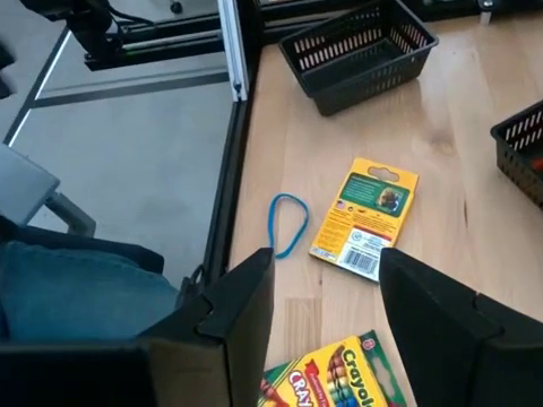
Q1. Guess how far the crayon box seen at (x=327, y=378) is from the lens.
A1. Looks like 294 millimeters.

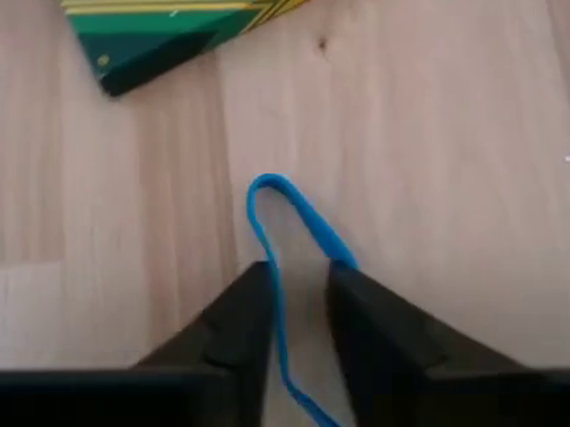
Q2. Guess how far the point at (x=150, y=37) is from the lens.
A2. Looks like 96 millimeters.

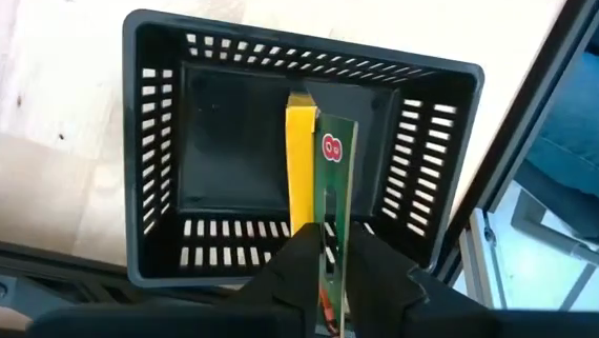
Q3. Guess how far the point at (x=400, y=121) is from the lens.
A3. Looks like 205 millimeters.

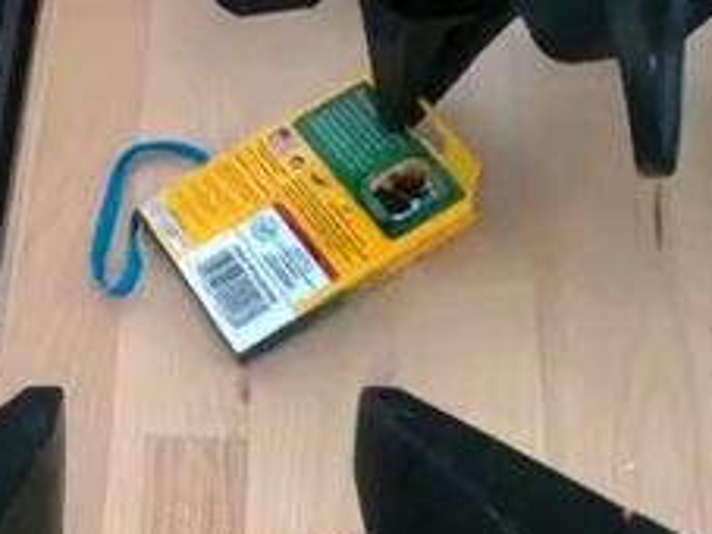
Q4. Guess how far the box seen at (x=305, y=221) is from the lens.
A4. Looks like 361 millimeters.

